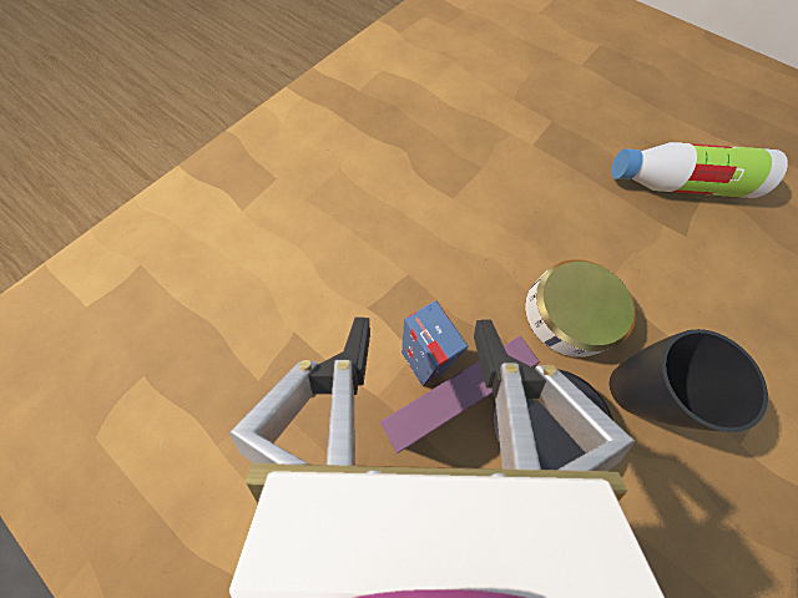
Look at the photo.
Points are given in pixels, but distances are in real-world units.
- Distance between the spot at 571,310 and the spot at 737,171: 23.8cm
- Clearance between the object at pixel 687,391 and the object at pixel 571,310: 1.2cm
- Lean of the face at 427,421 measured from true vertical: 90°
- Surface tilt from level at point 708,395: 82°
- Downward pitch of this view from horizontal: 69°
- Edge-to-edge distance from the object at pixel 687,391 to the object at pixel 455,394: 7.9cm
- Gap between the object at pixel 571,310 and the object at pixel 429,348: 9.1cm
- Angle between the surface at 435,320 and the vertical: 90°
